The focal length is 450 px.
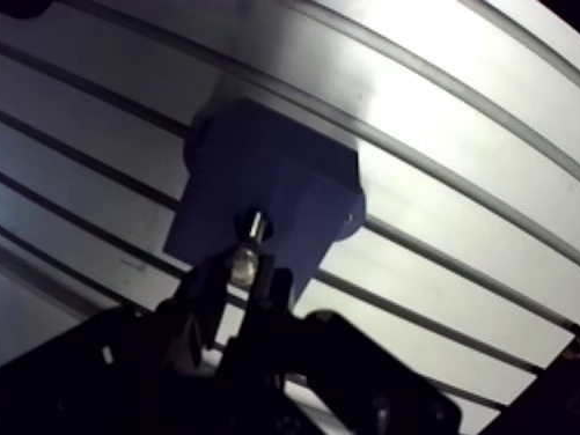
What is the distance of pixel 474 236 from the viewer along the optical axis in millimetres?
272

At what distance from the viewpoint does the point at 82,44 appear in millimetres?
250

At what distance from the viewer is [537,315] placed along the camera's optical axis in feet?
0.96

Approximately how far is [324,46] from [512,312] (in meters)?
0.23

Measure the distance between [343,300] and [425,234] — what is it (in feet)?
0.24

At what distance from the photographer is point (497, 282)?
0.29 meters

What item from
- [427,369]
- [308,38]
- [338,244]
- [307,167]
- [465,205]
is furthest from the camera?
[427,369]

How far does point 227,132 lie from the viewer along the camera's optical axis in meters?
0.19

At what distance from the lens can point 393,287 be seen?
0.29 metres

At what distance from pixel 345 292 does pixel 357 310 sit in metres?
0.02

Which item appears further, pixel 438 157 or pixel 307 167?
pixel 438 157

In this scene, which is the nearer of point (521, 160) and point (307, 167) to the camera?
point (307, 167)

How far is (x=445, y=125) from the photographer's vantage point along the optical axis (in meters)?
0.24

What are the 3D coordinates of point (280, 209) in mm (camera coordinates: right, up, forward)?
(-4, 3, 204)

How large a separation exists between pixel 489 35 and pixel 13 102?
1.053 feet

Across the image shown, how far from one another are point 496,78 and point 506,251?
117 mm

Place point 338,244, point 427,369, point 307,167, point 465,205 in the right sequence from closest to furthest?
point 307,167 → point 465,205 → point 338,244 → point 427,369

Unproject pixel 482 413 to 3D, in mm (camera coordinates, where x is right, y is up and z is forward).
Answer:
(169, -175, 340)

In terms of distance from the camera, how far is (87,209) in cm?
30.1

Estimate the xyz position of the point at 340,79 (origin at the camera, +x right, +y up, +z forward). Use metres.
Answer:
(0.028, 0.079, 0.243)

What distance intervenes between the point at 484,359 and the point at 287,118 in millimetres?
237

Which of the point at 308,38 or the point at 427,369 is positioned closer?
the point at 308,38

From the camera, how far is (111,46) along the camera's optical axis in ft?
0.82
